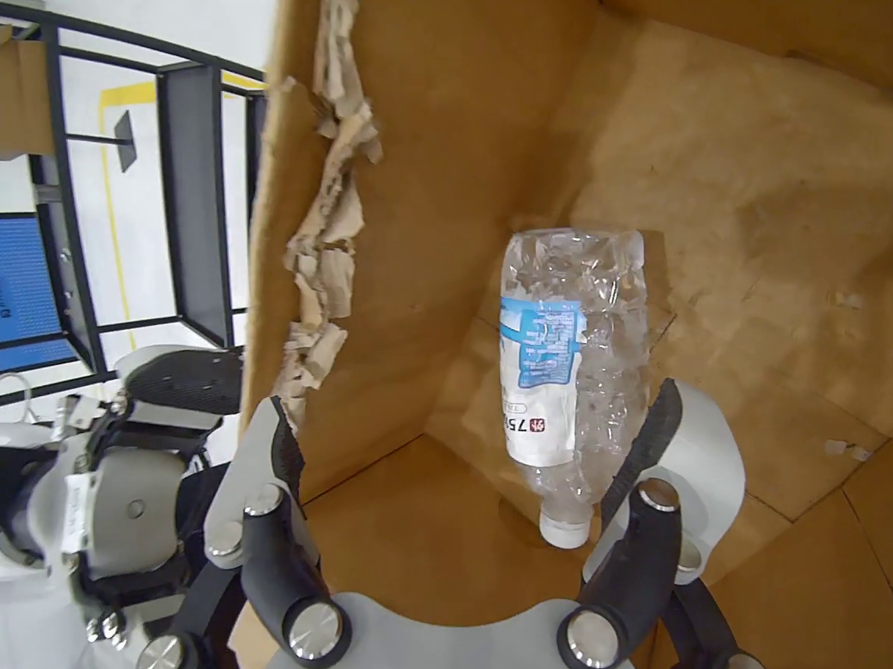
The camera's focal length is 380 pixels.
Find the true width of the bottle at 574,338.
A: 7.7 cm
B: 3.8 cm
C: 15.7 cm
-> A
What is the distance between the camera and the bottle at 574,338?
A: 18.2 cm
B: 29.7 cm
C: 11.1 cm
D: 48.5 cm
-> A
